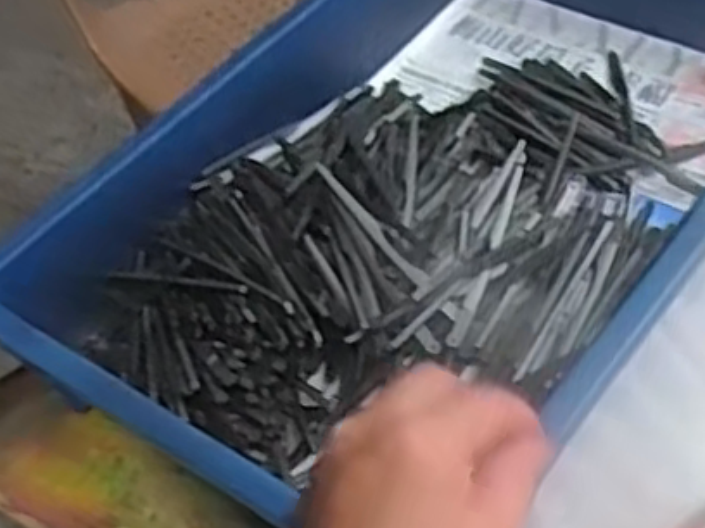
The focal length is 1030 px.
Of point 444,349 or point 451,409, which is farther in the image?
point 444,349

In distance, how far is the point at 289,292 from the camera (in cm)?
49.0

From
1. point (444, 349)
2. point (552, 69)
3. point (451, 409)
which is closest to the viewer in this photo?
point (451, 409)

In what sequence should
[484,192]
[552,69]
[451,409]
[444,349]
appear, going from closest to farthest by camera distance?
[451,409] → [444,349] → [484,192] → [552,69]

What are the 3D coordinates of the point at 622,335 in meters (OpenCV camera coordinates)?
(0.113, 0.030, 0.423)

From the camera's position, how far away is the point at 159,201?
56.5cm

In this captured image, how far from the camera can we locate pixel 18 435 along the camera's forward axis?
0.536 metres

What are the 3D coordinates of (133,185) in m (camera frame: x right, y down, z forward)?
(-0.110, -0.038, 0.551)

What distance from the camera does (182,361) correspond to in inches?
19.28

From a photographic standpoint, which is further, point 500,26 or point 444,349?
point 500,26

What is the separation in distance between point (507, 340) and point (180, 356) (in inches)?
6.03

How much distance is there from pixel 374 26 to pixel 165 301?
0.255 meters

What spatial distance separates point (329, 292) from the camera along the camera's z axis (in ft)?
1.598

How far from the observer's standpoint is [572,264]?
0.483 m

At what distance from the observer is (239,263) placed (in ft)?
1.687

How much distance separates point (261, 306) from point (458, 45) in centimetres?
27.5

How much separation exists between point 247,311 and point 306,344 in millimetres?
32

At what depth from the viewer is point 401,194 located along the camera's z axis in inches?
20.23

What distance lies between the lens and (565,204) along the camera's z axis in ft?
1.659

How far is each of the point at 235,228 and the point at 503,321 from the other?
0.147 meters

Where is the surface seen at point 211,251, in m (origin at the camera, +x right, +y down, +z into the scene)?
(-0.069, -0.005, 0.528)

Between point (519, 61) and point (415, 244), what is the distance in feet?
0.717
